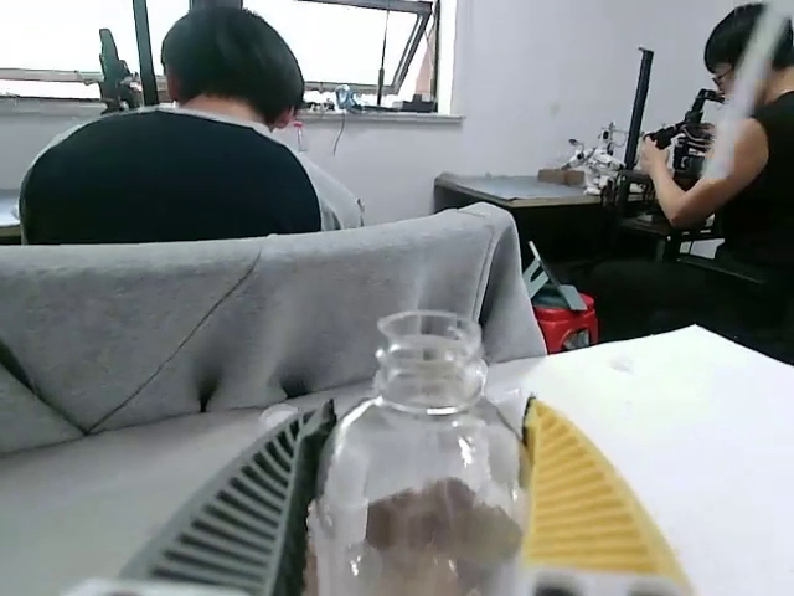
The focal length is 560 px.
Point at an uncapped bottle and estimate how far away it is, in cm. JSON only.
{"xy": [422, 498], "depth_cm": 10.0}
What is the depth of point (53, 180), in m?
0.552
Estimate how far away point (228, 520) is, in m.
0.085
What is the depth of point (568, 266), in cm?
150.2
